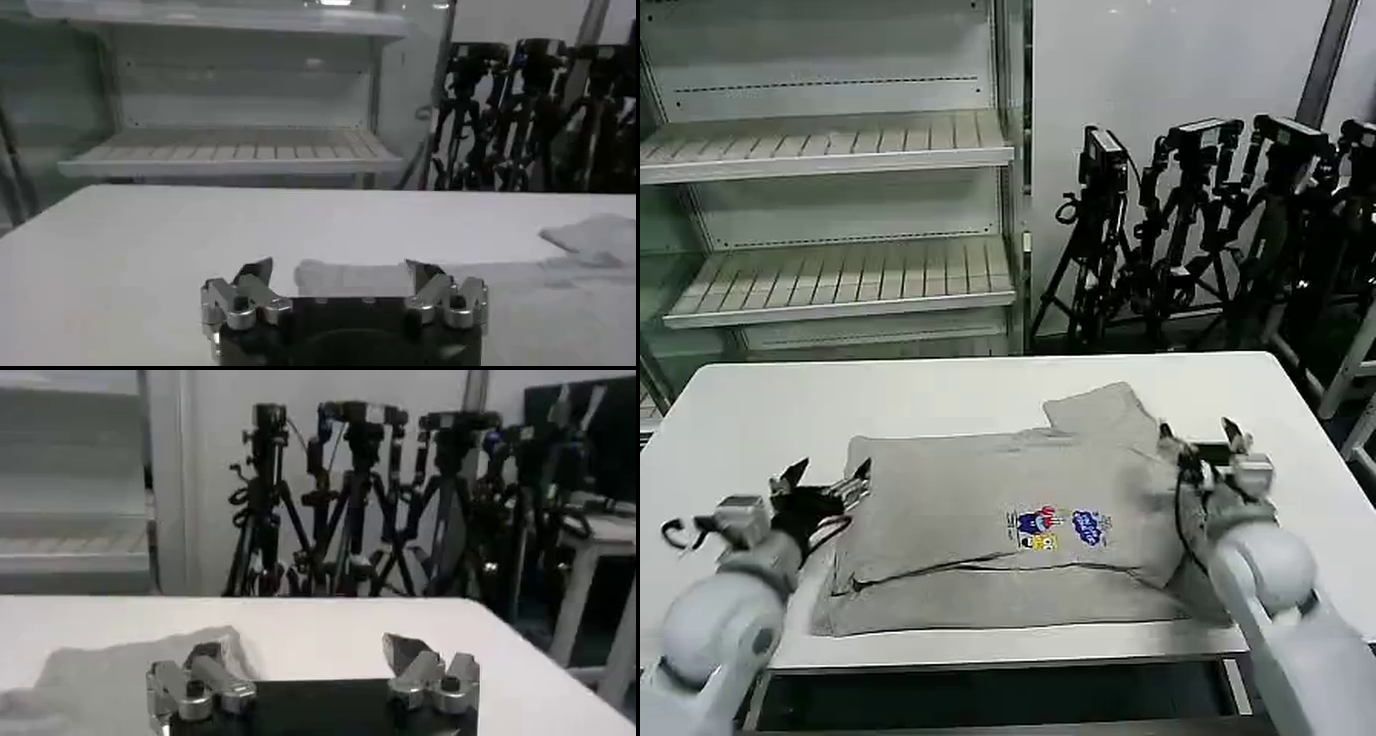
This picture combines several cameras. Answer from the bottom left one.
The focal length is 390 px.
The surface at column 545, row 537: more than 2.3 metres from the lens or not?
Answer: No.
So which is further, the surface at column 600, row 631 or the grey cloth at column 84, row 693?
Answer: The surface at column 600, row 631.
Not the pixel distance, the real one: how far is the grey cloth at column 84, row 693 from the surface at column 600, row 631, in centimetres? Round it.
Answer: Approx. 162 centimetres.
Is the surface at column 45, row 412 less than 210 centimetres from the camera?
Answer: Yes.
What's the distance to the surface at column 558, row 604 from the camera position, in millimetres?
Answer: Approx. 1248 millimetres.
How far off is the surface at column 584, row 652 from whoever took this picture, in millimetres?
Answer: Approx. 1388 millimetres.
